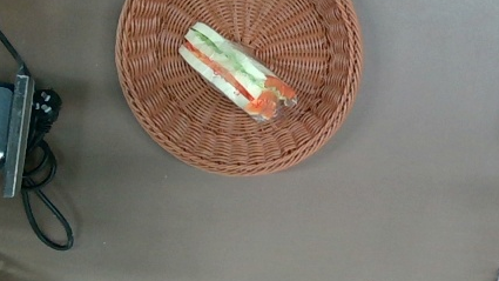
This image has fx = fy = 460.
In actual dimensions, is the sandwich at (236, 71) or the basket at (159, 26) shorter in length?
The sandwich.
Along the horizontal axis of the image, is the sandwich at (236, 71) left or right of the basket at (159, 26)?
Right.
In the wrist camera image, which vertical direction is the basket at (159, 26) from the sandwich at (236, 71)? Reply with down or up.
Up.
